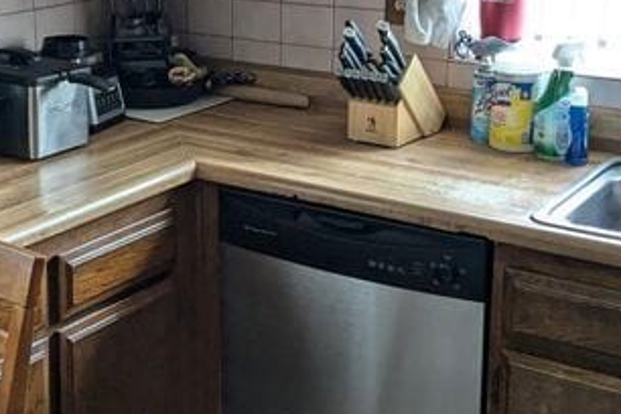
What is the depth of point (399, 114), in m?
2.484
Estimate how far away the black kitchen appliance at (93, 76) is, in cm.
266.7
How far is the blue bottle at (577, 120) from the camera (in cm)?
231.8
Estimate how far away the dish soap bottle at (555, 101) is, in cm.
234.4
